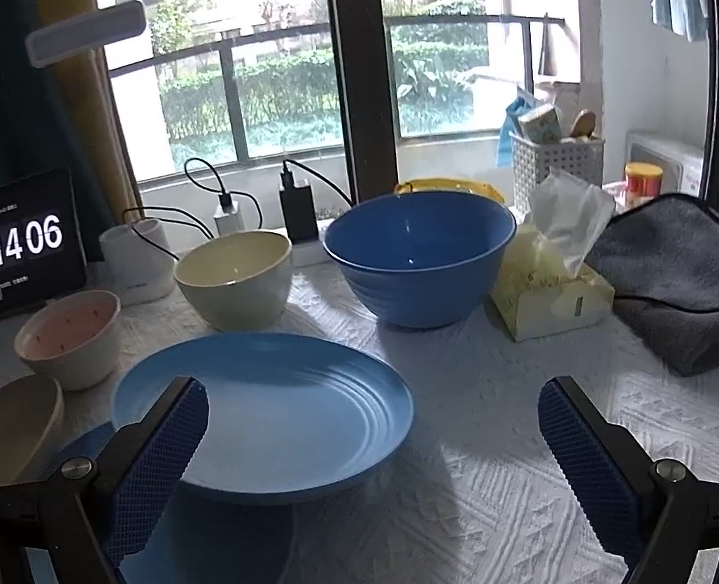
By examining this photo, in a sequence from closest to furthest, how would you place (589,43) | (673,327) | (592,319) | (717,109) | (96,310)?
(673,327)
(592,319)
(96,310)
(717,109)
(589,43)

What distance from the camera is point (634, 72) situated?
1.731 meters

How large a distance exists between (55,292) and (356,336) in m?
0.409

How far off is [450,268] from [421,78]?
193.1 cm

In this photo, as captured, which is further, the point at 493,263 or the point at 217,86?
the point at 217,86

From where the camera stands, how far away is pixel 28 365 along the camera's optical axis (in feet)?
0.946

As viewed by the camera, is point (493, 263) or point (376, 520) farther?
point (493, 263)

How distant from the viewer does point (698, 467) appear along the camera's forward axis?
7.47 inches

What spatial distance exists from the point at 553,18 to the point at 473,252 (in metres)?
2.107

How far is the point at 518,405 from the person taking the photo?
27.9 cm

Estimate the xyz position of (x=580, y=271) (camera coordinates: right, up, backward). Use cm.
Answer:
(18.4, 1.5, -32.6)

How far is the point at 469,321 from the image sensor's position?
1.218ft

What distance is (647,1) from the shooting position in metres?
1.494

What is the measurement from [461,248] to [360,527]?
0.280 meters

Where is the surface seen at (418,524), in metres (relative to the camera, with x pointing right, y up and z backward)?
(0.032, -0.132, -0.216)

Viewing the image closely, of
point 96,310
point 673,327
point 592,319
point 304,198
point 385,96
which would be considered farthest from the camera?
point 385,96

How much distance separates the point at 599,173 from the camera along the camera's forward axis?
44.5cm

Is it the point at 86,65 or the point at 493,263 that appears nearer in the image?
the point at 493,263

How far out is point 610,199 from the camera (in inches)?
11.46

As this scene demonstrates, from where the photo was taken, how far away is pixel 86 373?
0.317 m

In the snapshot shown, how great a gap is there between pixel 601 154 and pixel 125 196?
0.620 metres

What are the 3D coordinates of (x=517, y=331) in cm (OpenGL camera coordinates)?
(12.5, -3.3, -32.6)

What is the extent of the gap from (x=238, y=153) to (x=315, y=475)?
77.17 inches
